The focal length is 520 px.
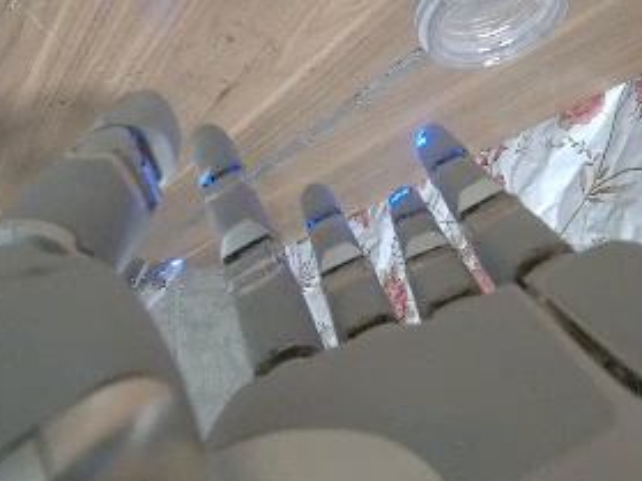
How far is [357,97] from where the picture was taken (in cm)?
47.7

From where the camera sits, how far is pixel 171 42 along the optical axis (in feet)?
1.190

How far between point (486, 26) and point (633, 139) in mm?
379

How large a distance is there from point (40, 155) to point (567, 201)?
56.0 centimetres

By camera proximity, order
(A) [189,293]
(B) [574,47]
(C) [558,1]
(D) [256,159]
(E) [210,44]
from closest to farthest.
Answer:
(C) [558,1]
(E) [210,44]
(B) [574,47]
(D) [256,159]
(A) [189,293]

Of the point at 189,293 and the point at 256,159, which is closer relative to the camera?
the point at 256,159

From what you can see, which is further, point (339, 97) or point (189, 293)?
point (189, 293)

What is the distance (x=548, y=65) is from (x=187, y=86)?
33.0 cm

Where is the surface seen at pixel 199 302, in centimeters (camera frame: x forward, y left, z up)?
(103.0, 23.2, -10.8)

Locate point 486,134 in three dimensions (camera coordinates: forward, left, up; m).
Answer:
(0.611, -0.204, 0.120)

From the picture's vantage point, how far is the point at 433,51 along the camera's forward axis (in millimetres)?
253

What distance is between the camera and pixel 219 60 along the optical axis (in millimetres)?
392

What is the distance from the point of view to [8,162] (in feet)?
1.646

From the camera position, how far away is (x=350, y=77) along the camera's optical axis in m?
0.440

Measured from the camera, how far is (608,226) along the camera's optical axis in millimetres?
541

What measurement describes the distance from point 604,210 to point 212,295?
0.735 m

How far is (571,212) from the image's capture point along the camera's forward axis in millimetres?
578

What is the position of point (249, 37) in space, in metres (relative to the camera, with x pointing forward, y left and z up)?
(0.369, 0.050, 0.135)

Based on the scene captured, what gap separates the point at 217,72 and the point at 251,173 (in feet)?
0.709

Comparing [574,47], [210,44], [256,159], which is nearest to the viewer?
[210,44]

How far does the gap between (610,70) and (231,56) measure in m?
0.379

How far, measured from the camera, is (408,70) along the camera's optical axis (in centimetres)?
44.1

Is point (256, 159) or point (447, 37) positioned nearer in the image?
point (447, 37)
